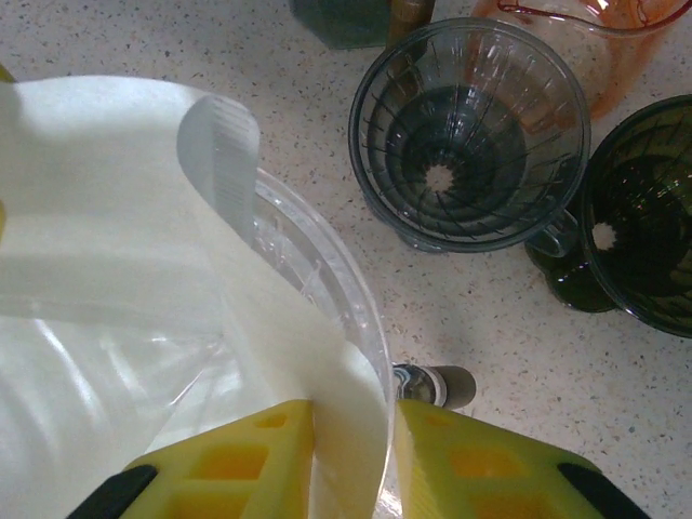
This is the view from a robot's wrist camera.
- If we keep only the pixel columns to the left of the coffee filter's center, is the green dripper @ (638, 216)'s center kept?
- No.
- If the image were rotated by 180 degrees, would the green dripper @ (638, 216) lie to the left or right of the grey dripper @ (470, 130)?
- Left.
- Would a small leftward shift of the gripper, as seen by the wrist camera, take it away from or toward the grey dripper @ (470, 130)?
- Away from.
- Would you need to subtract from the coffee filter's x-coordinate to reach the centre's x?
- No.
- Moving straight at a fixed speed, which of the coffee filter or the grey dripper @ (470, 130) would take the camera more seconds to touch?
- The grey dripper.
